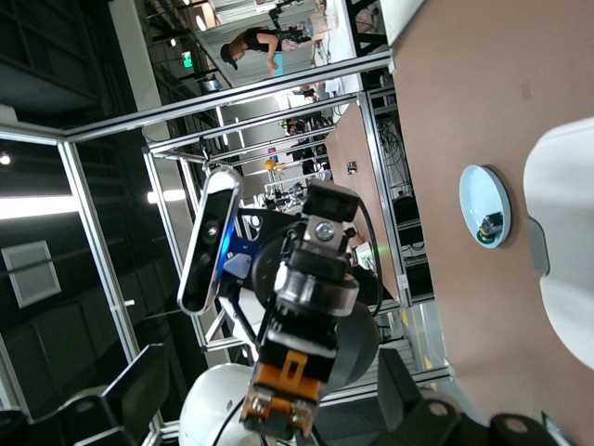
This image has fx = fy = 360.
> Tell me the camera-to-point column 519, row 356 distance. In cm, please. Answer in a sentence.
Point column 519, row 356 has a depth from the camera of 80.0 cm.
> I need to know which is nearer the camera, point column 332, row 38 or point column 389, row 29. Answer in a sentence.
Checking point column 332, row 38 against point column 389, row 29, the one with less depth is point column 389, row 29.
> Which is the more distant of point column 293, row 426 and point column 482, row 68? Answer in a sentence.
Of point column 293, row 426 and point column 482, row 68, the one with the larger depth is point column 482, row 68.
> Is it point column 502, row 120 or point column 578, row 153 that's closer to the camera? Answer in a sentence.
Comparing point column 502, row 120 with point column 578, row 153, the nearer to the camera is point column 578, row 153.
